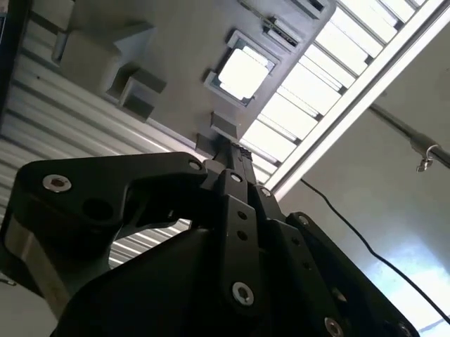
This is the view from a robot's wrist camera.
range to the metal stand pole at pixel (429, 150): 45.6 centimeters
